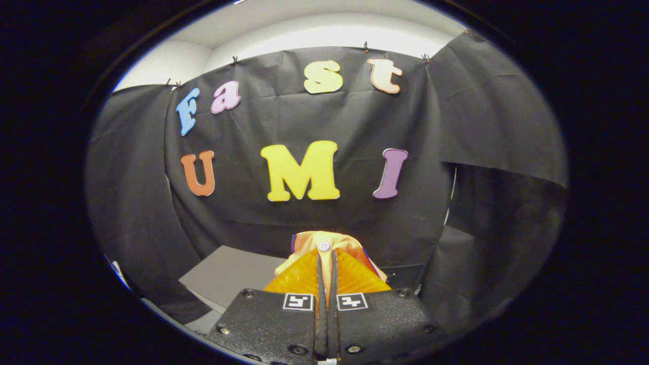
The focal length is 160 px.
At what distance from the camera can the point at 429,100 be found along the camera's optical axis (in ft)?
2.015

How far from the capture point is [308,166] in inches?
28.82

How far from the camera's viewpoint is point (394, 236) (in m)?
0.807

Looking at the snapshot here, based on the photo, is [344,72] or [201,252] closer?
[344,72]

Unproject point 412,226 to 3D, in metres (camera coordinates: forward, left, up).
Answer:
(0.769, -0.447, -0.261)

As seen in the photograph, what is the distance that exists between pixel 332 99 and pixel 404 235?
0.882 metres

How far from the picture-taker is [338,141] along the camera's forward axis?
0.703 meters

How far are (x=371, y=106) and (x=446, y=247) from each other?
36.44 inches

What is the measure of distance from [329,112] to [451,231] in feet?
3.045

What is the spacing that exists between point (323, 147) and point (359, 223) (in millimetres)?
462

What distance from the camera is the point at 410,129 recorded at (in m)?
0.676

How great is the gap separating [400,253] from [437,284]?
382mm

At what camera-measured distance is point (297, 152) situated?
0.717m

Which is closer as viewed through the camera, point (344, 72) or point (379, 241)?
point (344, 72)

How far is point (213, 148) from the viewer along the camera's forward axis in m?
0.711

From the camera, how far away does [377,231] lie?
81.4 cm

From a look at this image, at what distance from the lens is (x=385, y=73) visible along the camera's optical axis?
59.2cm

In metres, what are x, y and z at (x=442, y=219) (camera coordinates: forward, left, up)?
(0.707, -0.616, -0.219)

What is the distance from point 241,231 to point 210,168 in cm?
46.4

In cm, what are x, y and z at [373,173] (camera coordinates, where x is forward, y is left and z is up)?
(74.0, -20.5, 6.1)
